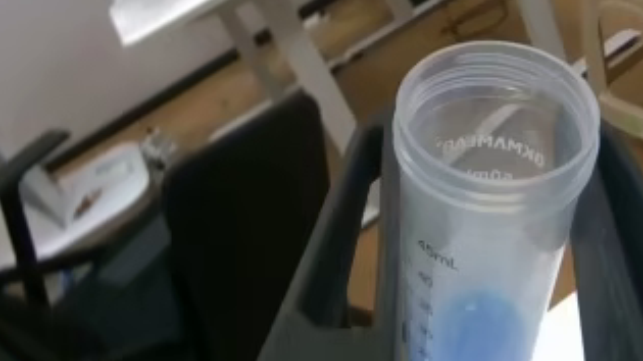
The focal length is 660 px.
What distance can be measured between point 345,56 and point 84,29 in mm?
1116

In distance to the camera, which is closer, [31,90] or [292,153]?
[292,153]

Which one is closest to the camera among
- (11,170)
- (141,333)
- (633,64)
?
(141,333)

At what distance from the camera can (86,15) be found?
284.5 cm

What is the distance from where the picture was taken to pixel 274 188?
814mm

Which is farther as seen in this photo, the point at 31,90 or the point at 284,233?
the point at 31,90

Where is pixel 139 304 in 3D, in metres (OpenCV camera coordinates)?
(-0.207, 0.145, 0.816)

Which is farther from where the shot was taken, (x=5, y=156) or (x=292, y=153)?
(x=5, y=156)

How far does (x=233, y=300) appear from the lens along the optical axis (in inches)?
31.40

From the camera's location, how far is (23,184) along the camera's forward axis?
5.917 feet

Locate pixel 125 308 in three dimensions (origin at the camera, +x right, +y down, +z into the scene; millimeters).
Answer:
(-223, 149, 815)

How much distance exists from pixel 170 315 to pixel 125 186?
108.0 cm

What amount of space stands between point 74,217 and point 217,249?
1194 millimetres

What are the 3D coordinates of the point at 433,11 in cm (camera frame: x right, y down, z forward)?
(44.6, -67.0, 255.0)

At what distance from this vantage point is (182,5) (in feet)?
4.329

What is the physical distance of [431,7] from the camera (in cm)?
257.4

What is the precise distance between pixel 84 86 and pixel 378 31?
129.4 cm

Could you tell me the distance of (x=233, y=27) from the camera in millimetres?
2314

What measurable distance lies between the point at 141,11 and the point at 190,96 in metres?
1.619

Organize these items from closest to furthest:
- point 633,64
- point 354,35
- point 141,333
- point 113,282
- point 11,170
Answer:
1. point 113,282
2. point 141,333
3. point 11,170
4. point 633,64
5. point 354,35

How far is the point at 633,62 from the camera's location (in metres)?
1.477

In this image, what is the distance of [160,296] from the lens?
0.811 meters

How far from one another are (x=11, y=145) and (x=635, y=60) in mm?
1609
